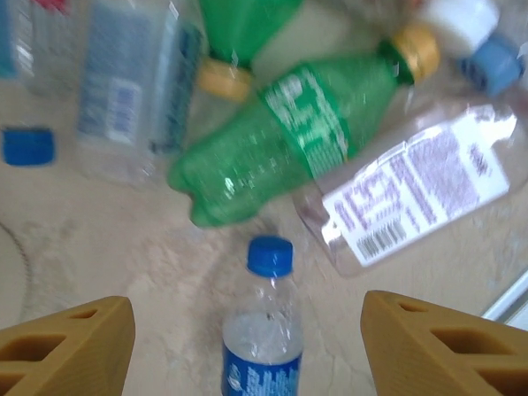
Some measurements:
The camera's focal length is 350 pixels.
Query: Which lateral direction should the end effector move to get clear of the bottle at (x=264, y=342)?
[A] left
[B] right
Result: A
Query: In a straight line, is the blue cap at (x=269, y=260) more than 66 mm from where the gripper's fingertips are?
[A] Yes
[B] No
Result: A
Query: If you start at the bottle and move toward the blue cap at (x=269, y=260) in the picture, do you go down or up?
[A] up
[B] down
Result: A
